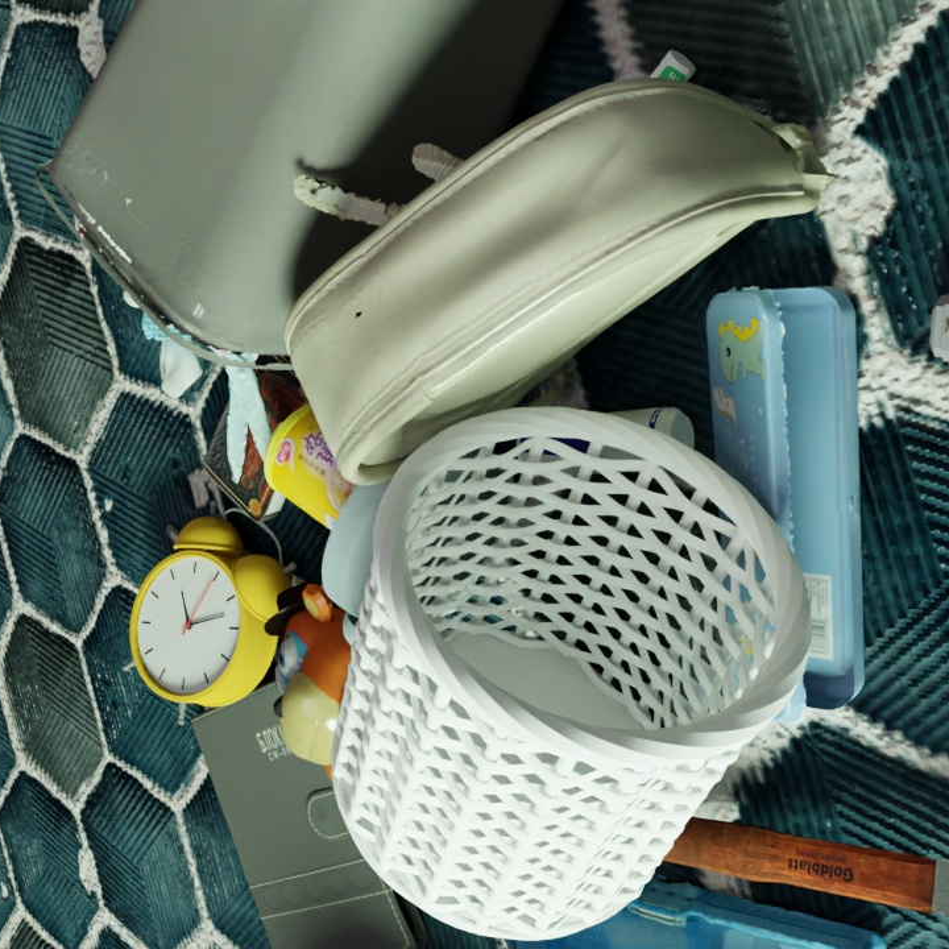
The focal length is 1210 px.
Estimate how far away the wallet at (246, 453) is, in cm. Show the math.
Endpoints: (284, 370), (255, 518)
Actual span ~ 10.5 cm
Apparent span = sqrt((284 - 255)**2 + (518 - 370)**2) = 151 px
Distance = focal length * actual span / apparent span = 1210 * 10.5 / 151 = 84.1 cm
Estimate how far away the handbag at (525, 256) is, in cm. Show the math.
Endpoints: (327, 443), (802, 128)
Actual span ~ 27.2 cm
Apparent span = sqrt((802 - 327)**2 + (443 - 128)**2) = 570 px
Distance = focal length * actual span / apparent span = 1210 * 27.2 / 570 = 57.7 cm
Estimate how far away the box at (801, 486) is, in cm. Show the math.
Endpoints: (801, 288), (809, 706)
Actual span ~ 20.0 cm
Apparent span = sqrt((809 - 801)**2 + (706 - 288)**2) = 418 px
Distance = focal length * actual span / apparent span = 1210 * 20.0 / 418 = 57.9 cm
